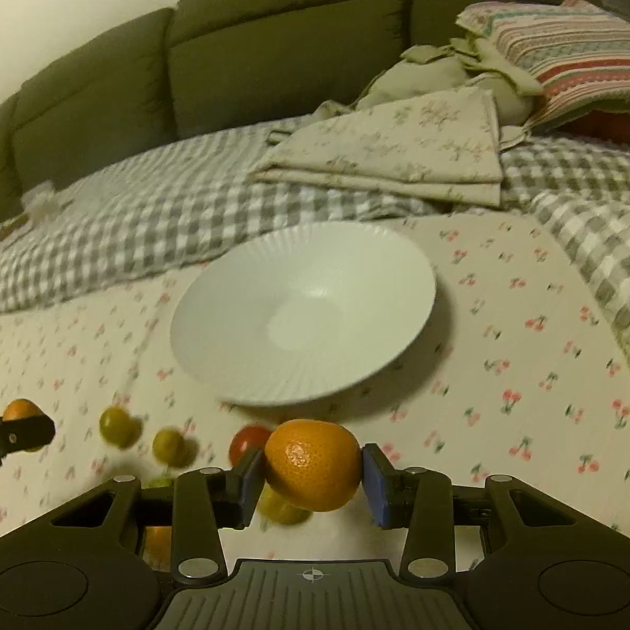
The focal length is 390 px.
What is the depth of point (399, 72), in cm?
55.0
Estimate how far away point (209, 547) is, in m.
0.064
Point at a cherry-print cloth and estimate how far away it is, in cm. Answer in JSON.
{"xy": [516, 378], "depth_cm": 23.8}
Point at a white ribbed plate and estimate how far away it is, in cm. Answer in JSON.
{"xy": [300, 312], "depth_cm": 33.7}
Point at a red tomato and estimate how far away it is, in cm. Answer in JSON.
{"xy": [250, 436], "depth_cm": 22.7}
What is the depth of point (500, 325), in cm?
26.8
